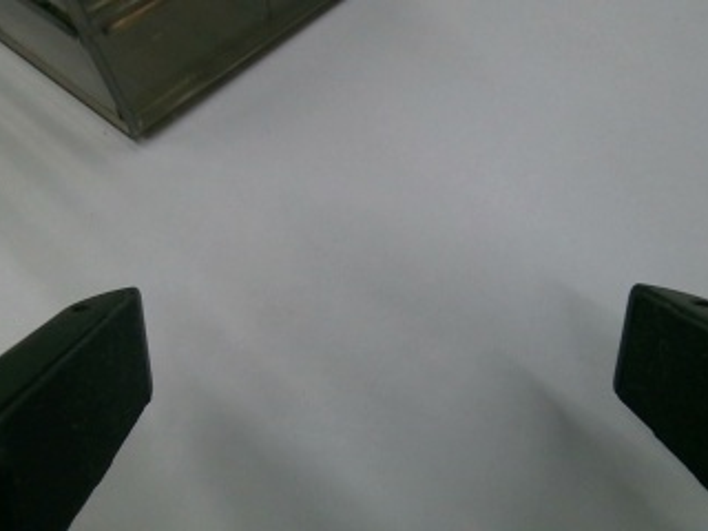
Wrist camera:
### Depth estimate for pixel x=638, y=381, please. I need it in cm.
8.4 cm or so.

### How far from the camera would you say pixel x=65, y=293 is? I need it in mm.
About 125 mm.

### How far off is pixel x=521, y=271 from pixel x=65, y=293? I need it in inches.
Best guess: 4.8 in.

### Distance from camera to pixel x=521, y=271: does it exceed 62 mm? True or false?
true

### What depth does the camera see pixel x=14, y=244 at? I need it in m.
Maybe 0.132 m.

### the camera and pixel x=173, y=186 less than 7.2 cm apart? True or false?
false

